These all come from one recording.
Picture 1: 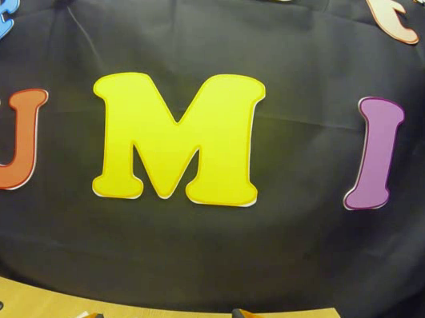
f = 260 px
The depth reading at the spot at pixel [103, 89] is 0.53 m.
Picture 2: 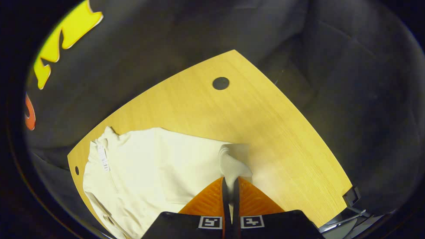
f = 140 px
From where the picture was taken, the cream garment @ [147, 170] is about 0.34 m away.
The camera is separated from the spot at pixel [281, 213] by 0.06 m.
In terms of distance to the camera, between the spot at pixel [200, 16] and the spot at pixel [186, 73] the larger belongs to the spot at pixel [186, 73].
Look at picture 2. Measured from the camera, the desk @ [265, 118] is 0.36 m away.
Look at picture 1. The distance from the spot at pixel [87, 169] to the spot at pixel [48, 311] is 0.46 m.
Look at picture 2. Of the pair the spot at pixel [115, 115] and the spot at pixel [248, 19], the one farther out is the spot at pixel [115, 115].
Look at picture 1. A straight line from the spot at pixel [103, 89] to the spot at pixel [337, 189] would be 0.60 m long.
